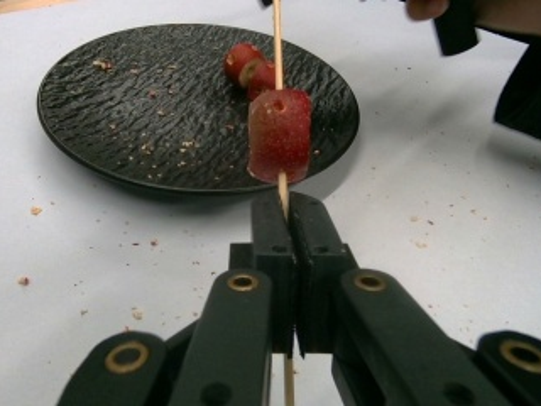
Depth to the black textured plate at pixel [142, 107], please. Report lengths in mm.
Close to 243 mm.
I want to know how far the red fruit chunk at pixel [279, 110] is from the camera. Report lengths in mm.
The depth is 97 mm.
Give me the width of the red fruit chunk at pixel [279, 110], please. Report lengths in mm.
Around 16 mm across.
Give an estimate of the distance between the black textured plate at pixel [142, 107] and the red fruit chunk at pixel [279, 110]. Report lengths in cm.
roughly 17.0 cm
